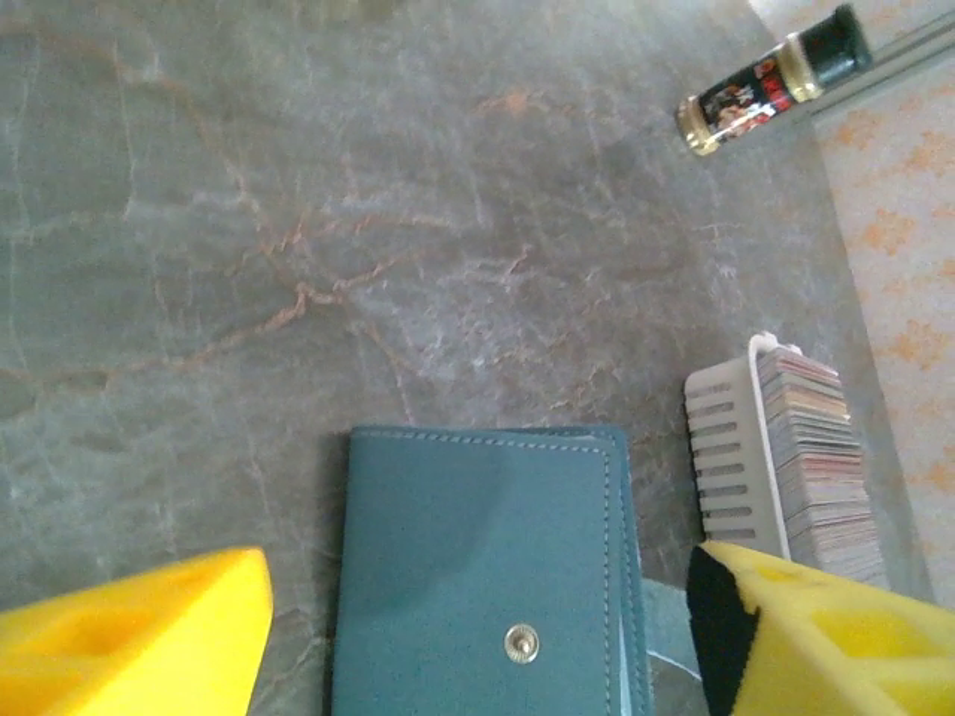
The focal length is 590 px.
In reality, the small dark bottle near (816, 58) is 3.4 cm wide.
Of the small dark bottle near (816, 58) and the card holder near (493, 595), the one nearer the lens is the card holder.
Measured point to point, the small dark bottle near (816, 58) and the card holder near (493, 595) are 35.7 cm apart.
